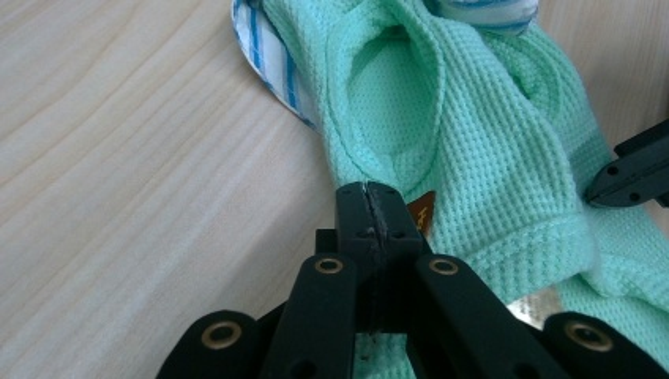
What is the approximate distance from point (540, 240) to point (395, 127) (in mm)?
60

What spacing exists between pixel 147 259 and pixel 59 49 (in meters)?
0.10

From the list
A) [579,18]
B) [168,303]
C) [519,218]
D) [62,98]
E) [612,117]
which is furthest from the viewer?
[579,18]

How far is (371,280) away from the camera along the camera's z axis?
77mm

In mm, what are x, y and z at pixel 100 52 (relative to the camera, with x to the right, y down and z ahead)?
(-97, -56, 140)

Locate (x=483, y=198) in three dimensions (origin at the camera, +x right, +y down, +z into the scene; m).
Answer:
(0.041, 0.002, 0.093)

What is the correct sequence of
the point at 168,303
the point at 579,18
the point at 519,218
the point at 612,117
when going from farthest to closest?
the point at 579,18 → the point at 612,117 → the point at 168,303 → the point at 519,218

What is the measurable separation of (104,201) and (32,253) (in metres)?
0.03

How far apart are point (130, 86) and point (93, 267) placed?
2.83 inches

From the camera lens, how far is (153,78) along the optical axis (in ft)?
0.46

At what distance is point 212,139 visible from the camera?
0.435 ft

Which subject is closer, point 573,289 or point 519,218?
point 519,218

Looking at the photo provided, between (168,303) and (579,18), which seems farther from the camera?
(579,18)

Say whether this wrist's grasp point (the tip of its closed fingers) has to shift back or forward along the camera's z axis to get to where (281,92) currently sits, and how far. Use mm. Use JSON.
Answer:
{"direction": "forward", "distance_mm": 29}

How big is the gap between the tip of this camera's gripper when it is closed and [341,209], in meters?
0.03

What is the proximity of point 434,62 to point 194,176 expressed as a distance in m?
0.10

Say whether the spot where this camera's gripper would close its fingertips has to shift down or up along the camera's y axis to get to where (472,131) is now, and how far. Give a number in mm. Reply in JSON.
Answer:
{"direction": "up", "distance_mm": 27}

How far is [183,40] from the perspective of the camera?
148 mm

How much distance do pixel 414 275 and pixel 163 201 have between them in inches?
3.65

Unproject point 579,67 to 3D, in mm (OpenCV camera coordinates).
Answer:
(130, -65, 181)

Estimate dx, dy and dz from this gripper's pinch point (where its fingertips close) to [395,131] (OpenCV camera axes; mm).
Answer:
(12, -28, 11)

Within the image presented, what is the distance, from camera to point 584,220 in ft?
0.34

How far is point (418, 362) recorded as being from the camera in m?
0.07

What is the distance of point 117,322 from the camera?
0.10 metres

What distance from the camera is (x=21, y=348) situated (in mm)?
99

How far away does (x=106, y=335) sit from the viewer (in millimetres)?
103

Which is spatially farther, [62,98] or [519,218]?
[62,98]
